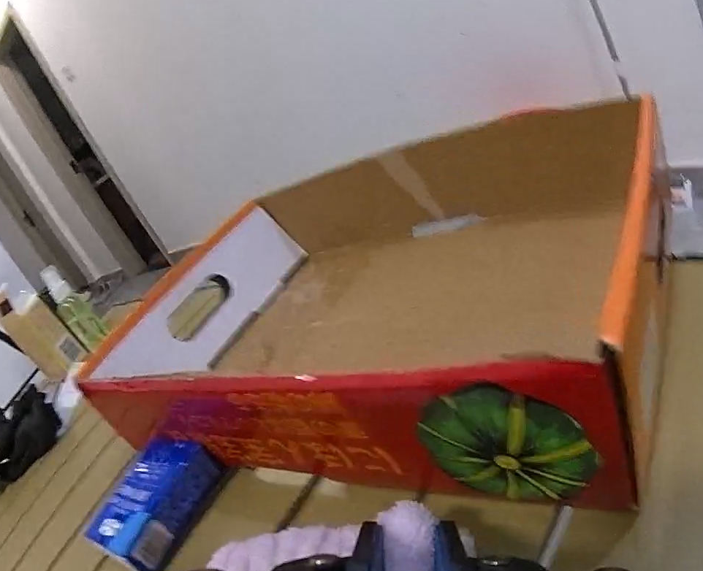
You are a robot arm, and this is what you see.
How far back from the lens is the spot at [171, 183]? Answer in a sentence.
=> The distance from the camera to the spot at [171, 183] is 2660 mm.
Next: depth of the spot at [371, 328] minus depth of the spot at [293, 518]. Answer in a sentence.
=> The camera's distance to the spot at [371, 328] is greater than its distance to the spot at [293, 518] by 97 mm.
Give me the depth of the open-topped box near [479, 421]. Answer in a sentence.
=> The camera is separated from the open-topped box near [479, 421] by 141 mm.
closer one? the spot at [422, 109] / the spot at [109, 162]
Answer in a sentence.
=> The nearer to the camera, of the spot at [422, 109] and the spot at [109, 162], is the spot at [422, 109].
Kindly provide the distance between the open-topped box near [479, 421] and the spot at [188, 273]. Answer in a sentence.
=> The direct distance between the open-topped box near [479, 421] and the spot at [188, 273] works out to 307 mm.
